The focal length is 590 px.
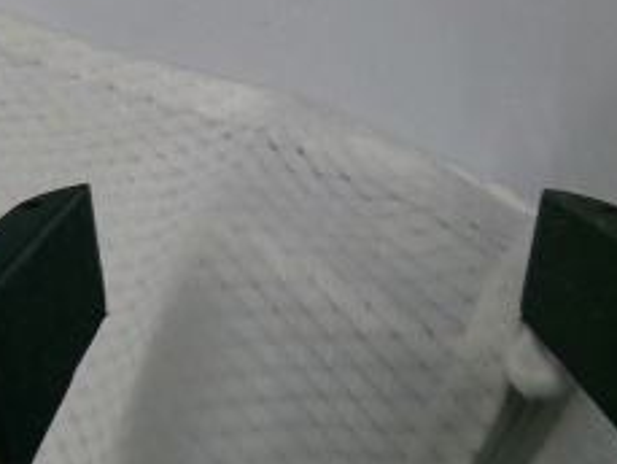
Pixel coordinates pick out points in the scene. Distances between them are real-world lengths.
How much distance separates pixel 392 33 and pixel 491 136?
0.148 ft

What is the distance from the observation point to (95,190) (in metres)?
0.164

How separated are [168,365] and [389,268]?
6.3 cm

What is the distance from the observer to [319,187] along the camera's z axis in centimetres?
16.6

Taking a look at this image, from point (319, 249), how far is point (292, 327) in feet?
0.075

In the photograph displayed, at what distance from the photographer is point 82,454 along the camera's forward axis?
140 millimetres

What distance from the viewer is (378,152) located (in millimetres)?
170

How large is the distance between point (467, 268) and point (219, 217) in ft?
0.224

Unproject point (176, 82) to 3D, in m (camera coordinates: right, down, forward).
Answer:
(-0.040, -0.046, 0.176)

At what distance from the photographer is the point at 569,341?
99 millimetres

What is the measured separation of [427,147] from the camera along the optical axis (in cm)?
17.1

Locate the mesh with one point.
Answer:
(270, 249)

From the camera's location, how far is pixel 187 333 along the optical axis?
0.150m

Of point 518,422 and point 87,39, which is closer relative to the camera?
point 518,422

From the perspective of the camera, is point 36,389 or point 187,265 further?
point 187,265

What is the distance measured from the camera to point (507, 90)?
177 mm

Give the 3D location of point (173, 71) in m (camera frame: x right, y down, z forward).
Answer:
(-0.042, -0.049, 0.178)
